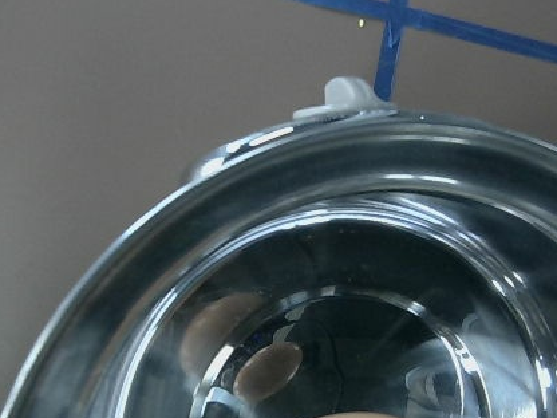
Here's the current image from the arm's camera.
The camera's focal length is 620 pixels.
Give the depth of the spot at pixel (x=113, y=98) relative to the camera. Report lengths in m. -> 0.265 m.
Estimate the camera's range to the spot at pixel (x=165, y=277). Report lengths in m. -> 0.174 m.
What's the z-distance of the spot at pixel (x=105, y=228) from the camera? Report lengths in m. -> 0.262 m.
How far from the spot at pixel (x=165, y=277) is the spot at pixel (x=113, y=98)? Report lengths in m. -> 0.118 m.
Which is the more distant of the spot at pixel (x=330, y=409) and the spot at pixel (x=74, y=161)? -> The spot at pixel (x=74, y=161).
